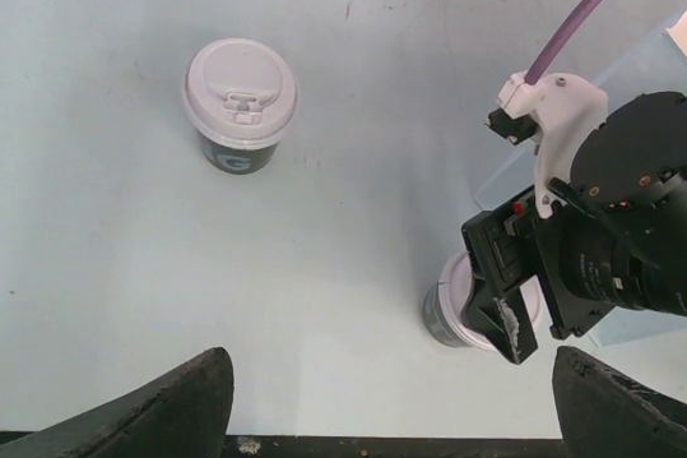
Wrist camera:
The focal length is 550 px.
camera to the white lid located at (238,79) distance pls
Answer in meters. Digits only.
0.410
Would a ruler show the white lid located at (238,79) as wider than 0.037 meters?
Yes.
